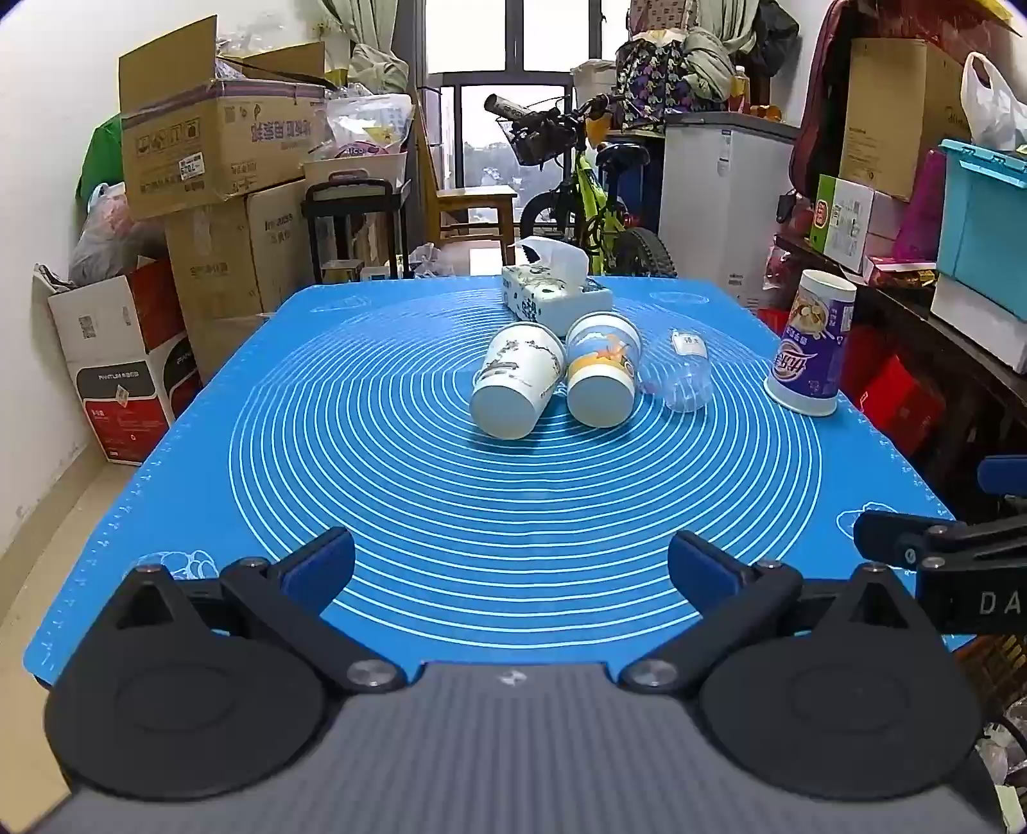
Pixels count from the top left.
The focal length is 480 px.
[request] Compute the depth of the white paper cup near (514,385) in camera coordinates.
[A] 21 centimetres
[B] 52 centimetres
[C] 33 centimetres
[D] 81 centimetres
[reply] C
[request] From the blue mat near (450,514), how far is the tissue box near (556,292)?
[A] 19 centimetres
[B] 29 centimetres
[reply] B
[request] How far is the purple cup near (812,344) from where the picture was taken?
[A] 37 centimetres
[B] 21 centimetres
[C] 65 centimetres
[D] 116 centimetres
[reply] A
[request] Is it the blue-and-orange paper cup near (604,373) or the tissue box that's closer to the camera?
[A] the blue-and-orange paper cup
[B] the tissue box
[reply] A
